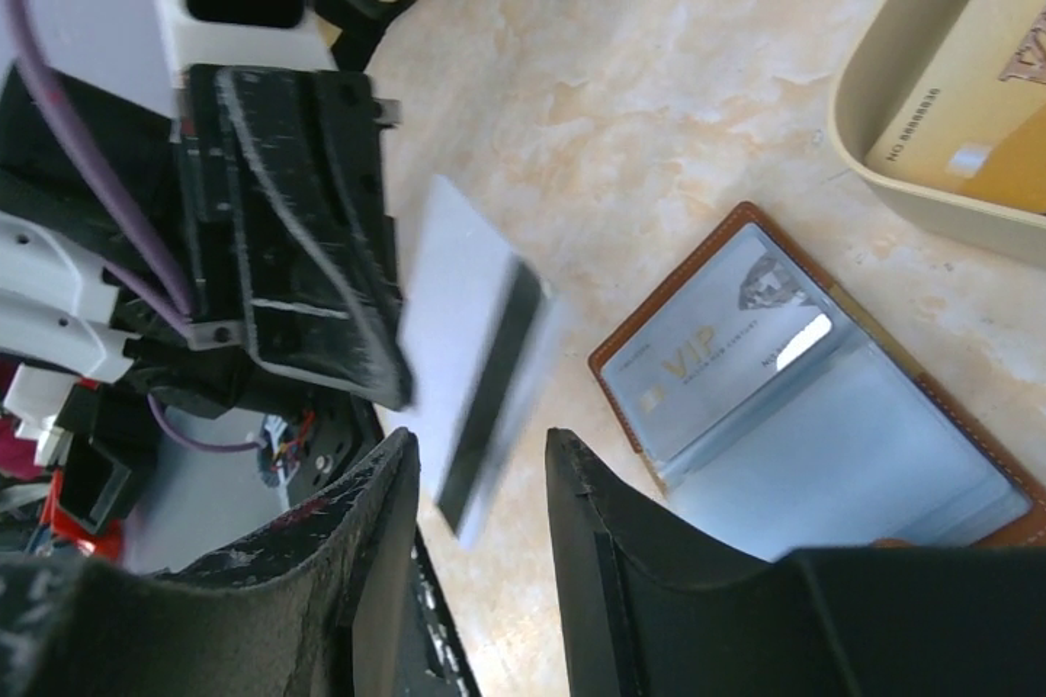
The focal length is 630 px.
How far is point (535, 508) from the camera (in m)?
0.317
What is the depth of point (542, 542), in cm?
30.9
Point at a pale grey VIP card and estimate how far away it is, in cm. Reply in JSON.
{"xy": [738, 323], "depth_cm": 24.7}
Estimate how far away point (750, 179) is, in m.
0.272
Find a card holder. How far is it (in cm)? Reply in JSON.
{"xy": [683, 449], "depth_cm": 25.3}
